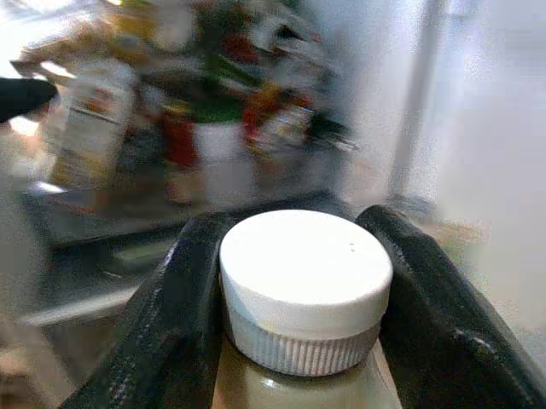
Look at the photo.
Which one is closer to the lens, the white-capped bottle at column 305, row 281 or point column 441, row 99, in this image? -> The white-capped bottle at column 305, row 281
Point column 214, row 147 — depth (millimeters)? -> 520 mm
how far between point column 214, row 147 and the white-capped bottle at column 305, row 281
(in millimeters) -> 476 mm
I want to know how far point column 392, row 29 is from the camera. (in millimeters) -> 439 mm
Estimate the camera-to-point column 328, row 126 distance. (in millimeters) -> 548 mm
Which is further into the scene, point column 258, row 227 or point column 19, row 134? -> Point column 19, row 134
